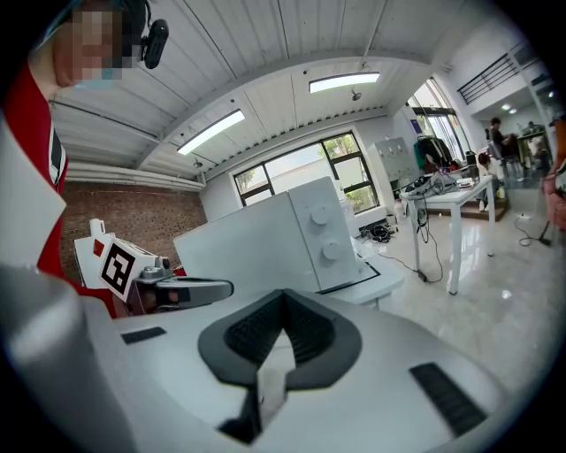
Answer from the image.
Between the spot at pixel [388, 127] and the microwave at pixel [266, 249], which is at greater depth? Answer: spot at pixel [388, 127]
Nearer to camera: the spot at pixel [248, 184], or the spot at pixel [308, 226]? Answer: spot at pixel [308, 226]
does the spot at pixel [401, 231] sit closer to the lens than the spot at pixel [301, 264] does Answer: No
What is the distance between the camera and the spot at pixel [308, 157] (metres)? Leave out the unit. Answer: 3.09
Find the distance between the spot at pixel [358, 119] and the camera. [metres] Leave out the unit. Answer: 2.50
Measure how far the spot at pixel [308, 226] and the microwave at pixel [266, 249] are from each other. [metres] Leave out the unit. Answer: 0.10
